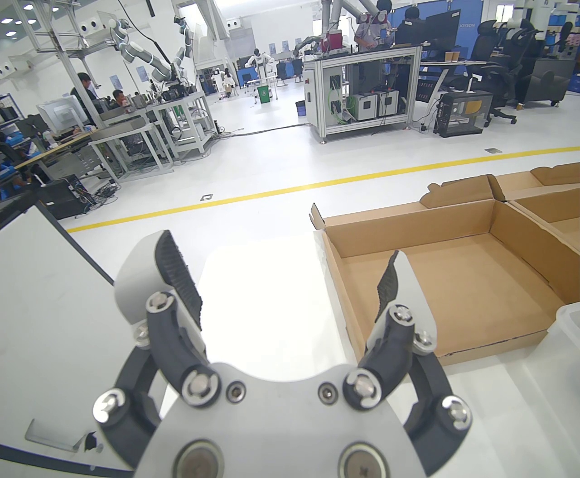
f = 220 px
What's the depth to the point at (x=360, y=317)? About 31.0 cm from the camera.
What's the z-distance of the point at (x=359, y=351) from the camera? Approximately 21.9 cm.
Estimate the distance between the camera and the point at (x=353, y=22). Approximately 297.9 cm.
